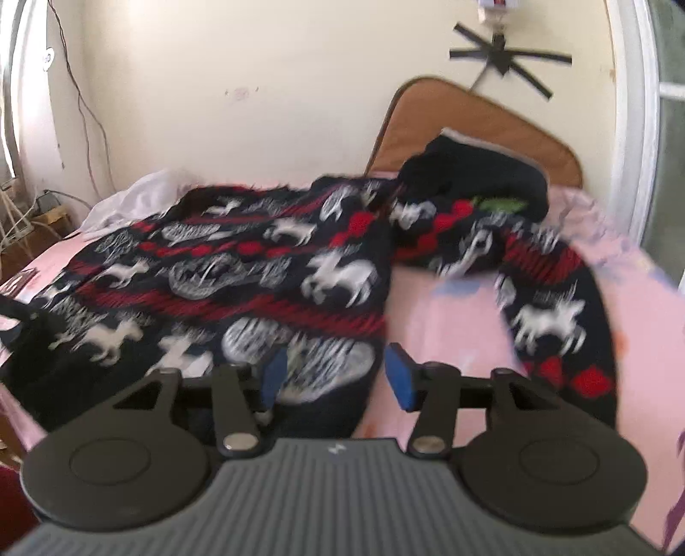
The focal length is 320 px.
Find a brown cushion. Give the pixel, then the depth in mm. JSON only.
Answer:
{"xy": [471, 124], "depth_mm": 430}

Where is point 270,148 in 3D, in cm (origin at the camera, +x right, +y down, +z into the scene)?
(-13.3, -26.9, 60.2)

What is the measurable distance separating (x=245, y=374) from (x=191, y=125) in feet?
2.229

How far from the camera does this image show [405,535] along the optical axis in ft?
0.119

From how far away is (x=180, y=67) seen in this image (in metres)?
0.507

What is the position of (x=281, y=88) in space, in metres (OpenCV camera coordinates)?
(-0.101, -0.353, 0.507)

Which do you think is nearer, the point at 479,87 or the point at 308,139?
the point at 479,87

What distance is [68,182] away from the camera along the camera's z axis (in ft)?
2.010

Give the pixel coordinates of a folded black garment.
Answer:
(480, 184)

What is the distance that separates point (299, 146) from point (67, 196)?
0.662m

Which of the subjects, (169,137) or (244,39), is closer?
(244,39)

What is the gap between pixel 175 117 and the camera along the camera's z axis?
57.9 centimetres

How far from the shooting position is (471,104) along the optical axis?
42.2 cm

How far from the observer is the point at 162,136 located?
61.5 centimetres

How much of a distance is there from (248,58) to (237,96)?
0.260 feet

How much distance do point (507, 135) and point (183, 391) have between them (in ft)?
1.685

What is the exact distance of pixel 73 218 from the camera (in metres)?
0.664

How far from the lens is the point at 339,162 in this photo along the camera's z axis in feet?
1.855

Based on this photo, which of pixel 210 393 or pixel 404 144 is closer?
pixel 210 393
